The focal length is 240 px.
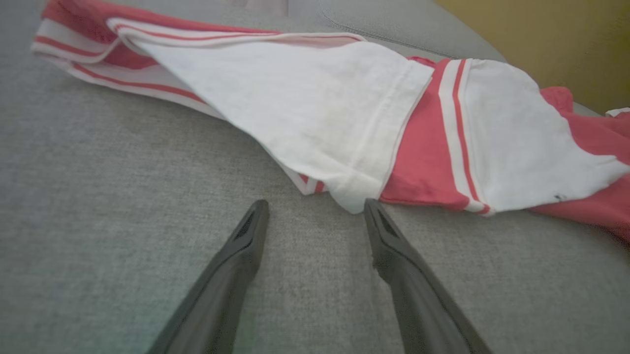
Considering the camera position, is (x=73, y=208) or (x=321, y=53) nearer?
(x=73, y=208)

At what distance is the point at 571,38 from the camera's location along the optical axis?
0.52m

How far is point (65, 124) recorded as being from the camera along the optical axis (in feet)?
0.33

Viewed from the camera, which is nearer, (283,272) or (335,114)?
(283,272)

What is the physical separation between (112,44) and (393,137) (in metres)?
0.14

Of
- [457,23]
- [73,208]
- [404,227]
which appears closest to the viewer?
[73,208]

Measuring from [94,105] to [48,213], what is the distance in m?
0.06

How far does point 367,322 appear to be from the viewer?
86mm

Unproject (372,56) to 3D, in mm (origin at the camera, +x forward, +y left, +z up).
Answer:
(149, -36, 81)

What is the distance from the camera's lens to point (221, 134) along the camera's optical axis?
11.9 cm

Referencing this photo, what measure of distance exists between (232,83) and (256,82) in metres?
0.01

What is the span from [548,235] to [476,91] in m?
0.10

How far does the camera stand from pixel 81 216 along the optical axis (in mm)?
82

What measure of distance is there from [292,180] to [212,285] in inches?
2.16

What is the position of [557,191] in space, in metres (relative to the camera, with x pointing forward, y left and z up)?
(0.132, -0.140, -0.003)

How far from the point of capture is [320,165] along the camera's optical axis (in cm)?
10.6

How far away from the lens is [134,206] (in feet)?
0.29

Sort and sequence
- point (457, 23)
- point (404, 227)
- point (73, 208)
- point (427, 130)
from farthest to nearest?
1. point (457, 23)
2. point (427, 130)
3. point (404, 227)
4. point (73, 208)

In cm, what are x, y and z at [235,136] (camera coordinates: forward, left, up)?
(12.0, 3.9, 2.5)

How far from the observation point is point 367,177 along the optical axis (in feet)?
0.36

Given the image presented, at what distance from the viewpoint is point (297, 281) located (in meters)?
0.09

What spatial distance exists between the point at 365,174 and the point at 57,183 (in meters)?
0.12
